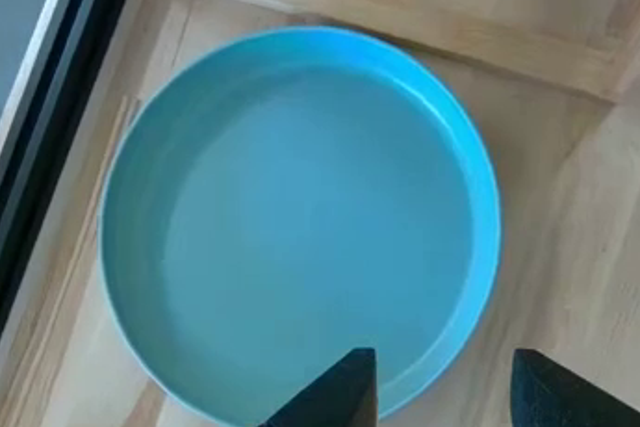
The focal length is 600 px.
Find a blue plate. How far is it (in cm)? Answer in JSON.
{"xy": [299, 236], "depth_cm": 28.9}
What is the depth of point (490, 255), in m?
0.260
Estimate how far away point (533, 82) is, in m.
0.281
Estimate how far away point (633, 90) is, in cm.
27.5
